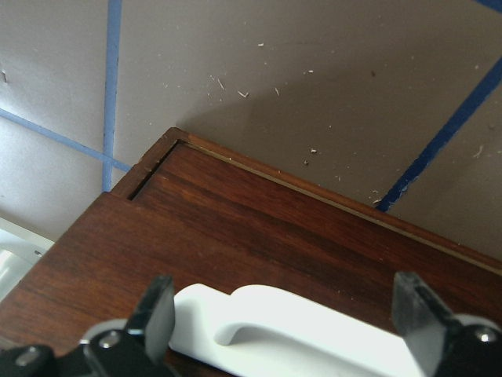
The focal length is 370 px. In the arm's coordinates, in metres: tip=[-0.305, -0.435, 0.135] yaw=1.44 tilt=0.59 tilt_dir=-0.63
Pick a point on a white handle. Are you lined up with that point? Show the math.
White handle: pixel (305, 317)
Spot straight below the gripper: (283, 276)
Error right in the image ≈ 0.013 m
Error up in the image ≈ 0.000 m
Image right, in the arm's axes = (cos(yaw), sin(yaw)) = (cos(1.44), sin(1.44)) = (0.130, 0.991)
Image up, in the arm's axes = (-sin(yaw), cos(yaw)) = (-0.991, 0.130)
Move = error right · image right + error up · image up = 0.013 · (0.130, 0.991) + 0.000 · (-0.991, 0.130) = (0.002, 0.013) m
Target = tip + move = (-0.305, -0.435) + (0.002, 0.013) = (-0.303, -0.422) m
Distance to move = √(0.002² + 0.013²) = 0.013 m
Lined up (within 0.02 m)? 0.013 < 0.02, so yes
